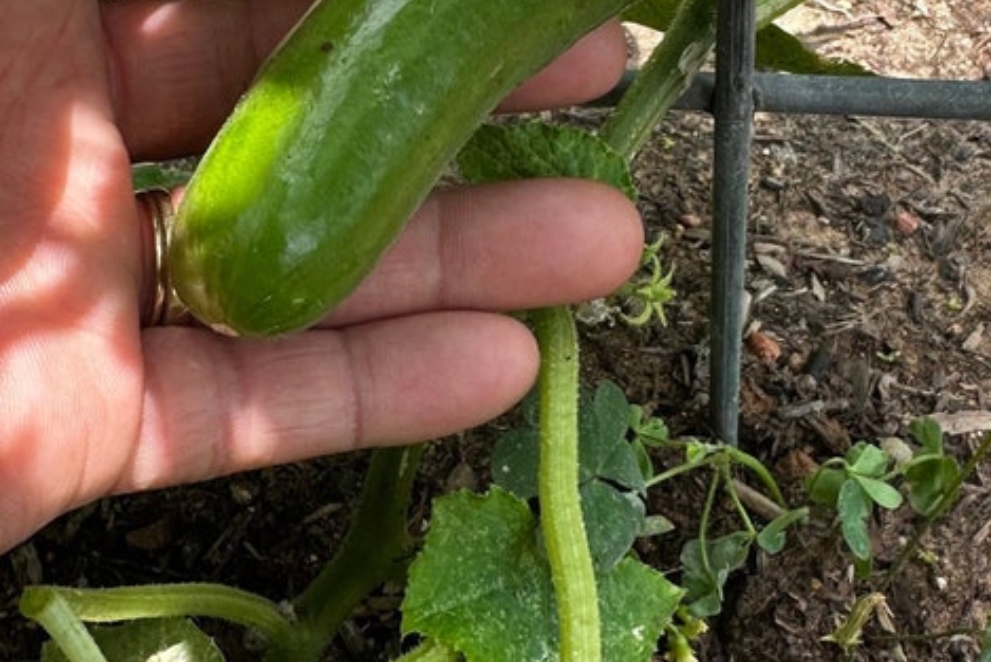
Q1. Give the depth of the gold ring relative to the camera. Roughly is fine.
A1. Approx. 416 mm

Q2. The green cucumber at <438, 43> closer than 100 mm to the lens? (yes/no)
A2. No

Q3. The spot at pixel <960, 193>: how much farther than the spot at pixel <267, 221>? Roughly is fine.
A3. Approx. 216 mm

